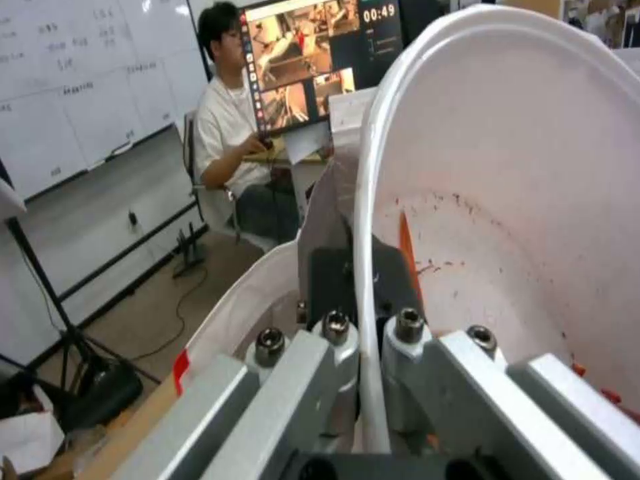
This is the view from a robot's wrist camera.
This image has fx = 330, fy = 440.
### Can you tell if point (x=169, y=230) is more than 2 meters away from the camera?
Yes.

